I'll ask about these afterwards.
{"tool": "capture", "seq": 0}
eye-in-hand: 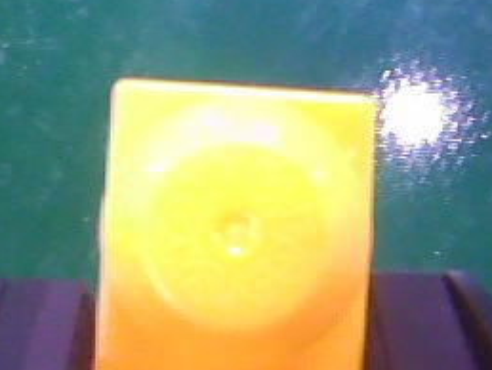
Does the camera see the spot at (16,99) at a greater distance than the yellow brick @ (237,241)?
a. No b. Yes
b
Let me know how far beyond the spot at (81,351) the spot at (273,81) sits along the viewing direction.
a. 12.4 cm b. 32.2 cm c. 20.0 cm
c
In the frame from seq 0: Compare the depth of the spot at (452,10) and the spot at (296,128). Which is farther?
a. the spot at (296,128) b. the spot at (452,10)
b
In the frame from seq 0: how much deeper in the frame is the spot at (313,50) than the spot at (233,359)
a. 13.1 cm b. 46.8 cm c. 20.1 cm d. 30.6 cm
c
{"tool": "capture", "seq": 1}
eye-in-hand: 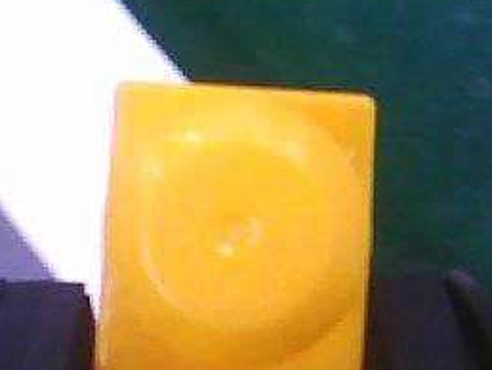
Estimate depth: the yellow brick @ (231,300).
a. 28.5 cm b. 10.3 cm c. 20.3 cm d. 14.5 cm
b
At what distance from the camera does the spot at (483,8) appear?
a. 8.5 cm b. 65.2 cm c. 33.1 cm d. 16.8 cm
c
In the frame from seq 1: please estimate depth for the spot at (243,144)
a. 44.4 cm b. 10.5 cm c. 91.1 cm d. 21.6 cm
b
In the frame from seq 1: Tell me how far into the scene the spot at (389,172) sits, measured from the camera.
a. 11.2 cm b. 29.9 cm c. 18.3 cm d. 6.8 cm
b
